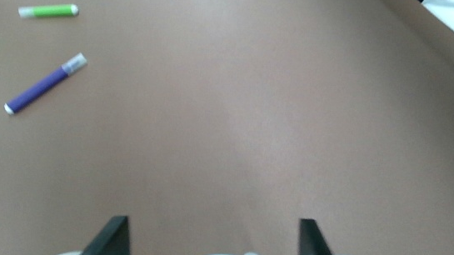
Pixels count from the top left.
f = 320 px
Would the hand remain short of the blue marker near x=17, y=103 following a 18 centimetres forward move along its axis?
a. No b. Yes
b.
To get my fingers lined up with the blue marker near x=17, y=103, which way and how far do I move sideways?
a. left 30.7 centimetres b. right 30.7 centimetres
a.
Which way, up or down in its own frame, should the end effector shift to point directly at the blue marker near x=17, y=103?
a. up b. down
a.
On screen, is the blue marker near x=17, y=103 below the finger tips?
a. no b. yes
a.
